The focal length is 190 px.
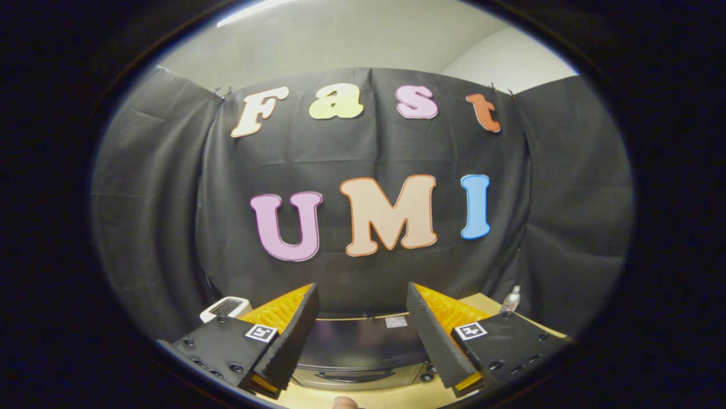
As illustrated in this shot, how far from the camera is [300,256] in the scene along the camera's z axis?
658 millimetres

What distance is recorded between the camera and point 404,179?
67.2cm

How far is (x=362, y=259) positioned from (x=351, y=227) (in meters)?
0.142

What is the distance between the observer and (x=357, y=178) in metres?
0.664

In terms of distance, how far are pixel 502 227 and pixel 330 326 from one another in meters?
0.893

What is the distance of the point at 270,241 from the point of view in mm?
652

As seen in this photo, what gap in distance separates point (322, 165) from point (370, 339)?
0.728 metres

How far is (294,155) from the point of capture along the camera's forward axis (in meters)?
0.658

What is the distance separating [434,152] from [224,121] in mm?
1053

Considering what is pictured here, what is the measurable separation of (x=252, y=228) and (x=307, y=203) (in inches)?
10.70

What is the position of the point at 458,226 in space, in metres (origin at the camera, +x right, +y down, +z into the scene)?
(0.375, 0.069, 0.699)

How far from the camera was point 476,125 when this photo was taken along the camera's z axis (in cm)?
71.0

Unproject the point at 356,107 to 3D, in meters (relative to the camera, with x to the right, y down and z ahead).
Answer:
(-0.044, -0.514, 0.679)

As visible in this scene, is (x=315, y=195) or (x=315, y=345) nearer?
(x=315, y=345)

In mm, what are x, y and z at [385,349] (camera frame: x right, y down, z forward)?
(59, 483, 416)

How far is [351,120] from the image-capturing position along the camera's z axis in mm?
672

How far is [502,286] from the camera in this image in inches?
28.78

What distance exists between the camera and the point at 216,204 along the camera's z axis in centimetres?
63.5

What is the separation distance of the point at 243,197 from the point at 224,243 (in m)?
0.257

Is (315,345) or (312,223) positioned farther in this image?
(312,223)
